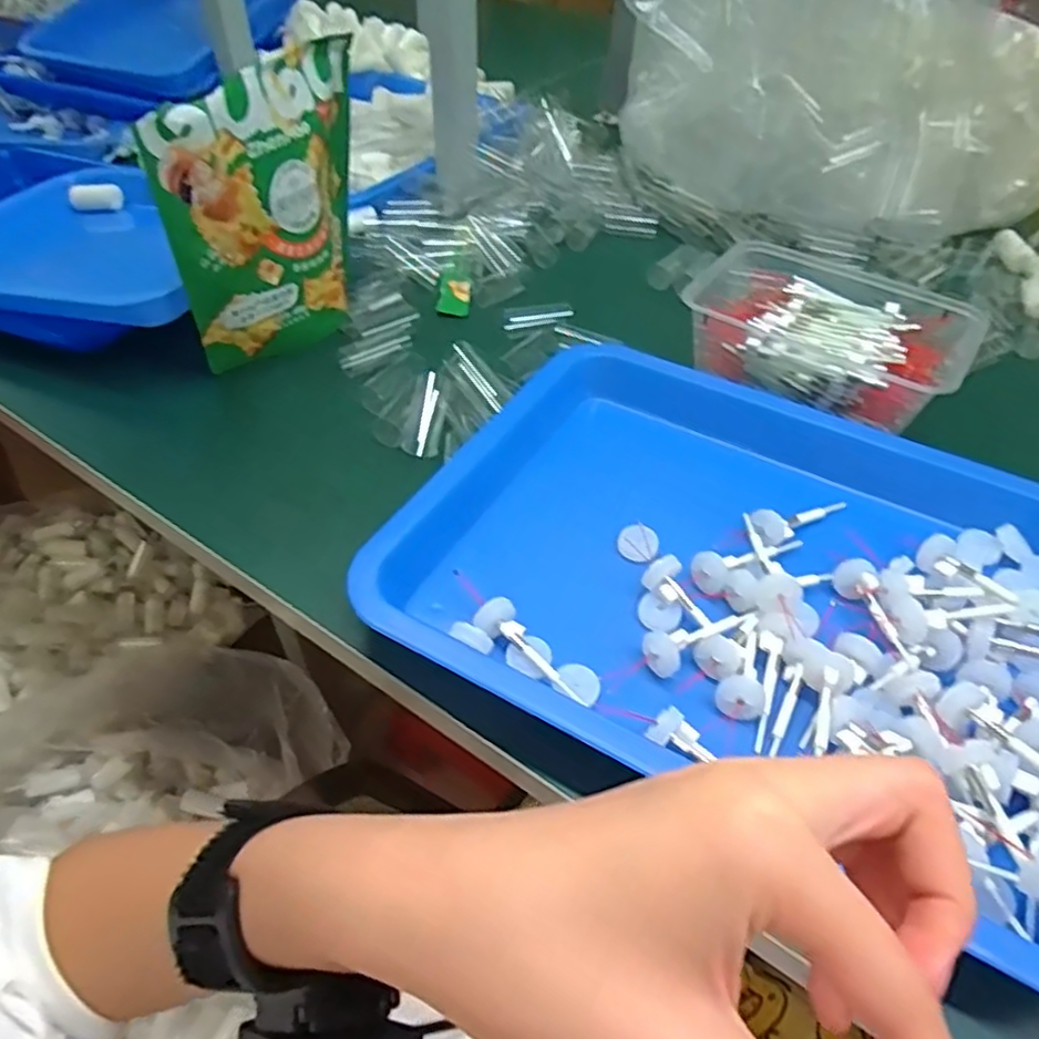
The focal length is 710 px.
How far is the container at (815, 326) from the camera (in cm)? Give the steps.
Endpoints: (684, 290), (963, 380)
Real size ≈ 19.8 cm
Size in pixels = √((963 - 684)² + (380 - 290)²) = 293 px
Distance = focal length · real size / size in pixels = 710 · 19.8 / 293 = 48.0 cm
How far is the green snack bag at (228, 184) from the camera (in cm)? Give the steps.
Endpoints: (243, 68), (241, 364)
Real size ≈ 19.4 cm
Size in pixels = √((243 - 241)² + (364 - 68)²) = 296 px
Distance = focal length · real size / size in pixels = 710 · 19.4 / 296 = 46.5 cm
